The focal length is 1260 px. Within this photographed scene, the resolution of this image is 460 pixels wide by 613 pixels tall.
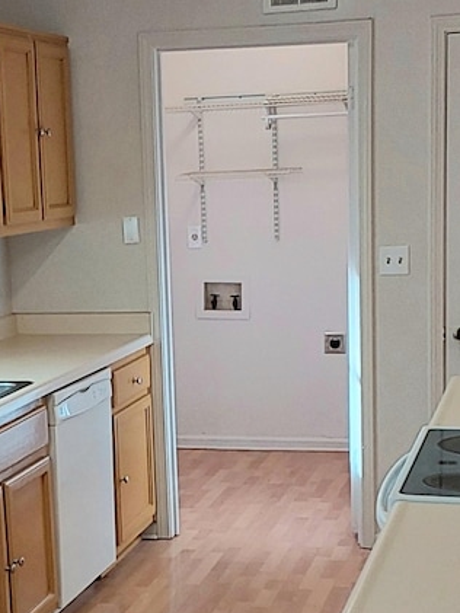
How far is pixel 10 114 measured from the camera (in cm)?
467

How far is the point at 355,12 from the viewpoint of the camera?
4.97 metres

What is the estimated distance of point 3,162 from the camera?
4606mm

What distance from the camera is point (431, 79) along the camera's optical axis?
4948mm

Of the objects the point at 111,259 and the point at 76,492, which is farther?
the point at 111,259

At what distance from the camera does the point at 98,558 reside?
459 cm

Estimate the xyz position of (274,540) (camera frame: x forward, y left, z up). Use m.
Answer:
(5.29, -0.19, -0.99)

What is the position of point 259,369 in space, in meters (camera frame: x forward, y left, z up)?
(6.91, -0.16, -0.34)

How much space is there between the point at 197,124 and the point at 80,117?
5.40ft

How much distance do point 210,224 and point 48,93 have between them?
1998 millimetres

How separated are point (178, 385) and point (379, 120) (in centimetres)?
251

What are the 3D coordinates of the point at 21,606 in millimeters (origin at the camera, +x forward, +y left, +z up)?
(3928, 666, -955)

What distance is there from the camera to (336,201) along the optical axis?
669 centimetres

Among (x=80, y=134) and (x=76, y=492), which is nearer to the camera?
(x=76, y=492)

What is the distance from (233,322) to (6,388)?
2993 millimetres

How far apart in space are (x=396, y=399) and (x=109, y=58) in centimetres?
181

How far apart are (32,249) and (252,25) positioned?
4.26ft

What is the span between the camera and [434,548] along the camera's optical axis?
82.8 inches

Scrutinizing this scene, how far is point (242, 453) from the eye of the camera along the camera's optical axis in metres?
6.92

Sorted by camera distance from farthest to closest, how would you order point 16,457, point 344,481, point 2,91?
1. point 344,481
2. point 2,91
3. point 16,457

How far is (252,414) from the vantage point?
22.9 feet

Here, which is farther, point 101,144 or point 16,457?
point 101,144

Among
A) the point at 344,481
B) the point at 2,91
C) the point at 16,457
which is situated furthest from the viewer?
the point at 344,481
